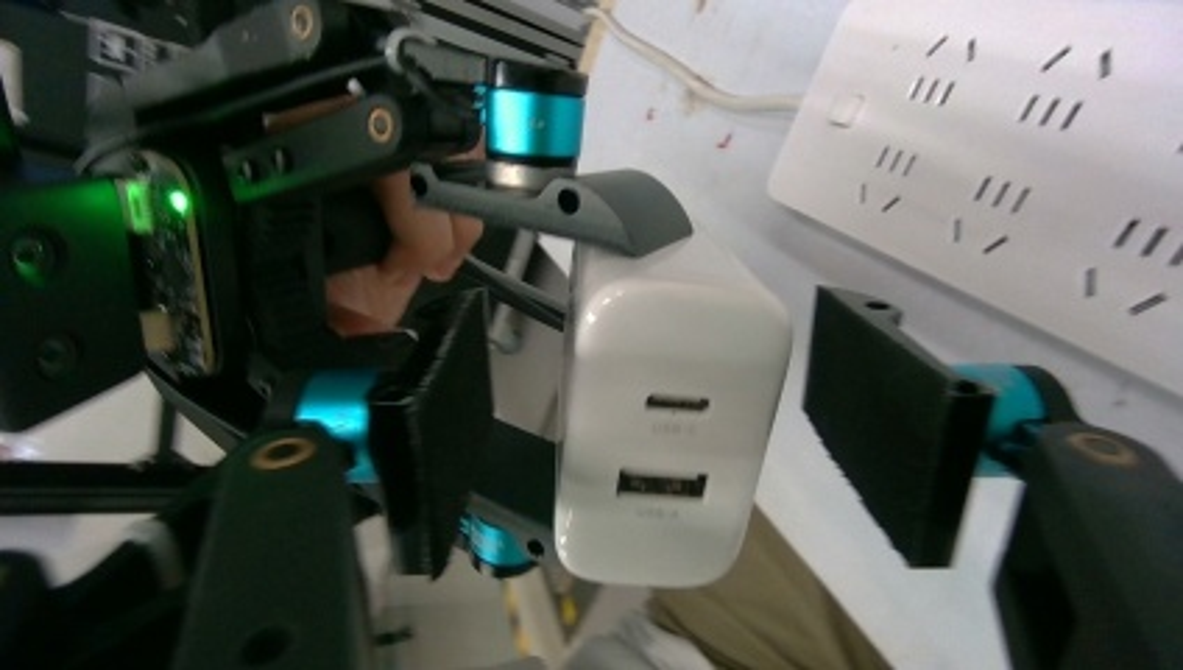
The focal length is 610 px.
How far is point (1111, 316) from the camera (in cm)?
15.5
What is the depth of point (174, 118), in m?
0.097
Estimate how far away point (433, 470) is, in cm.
9.0
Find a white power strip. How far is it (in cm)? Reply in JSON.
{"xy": [983, 152], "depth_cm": 19.0}
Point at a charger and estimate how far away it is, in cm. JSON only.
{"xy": [679, 333], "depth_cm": 6.2}
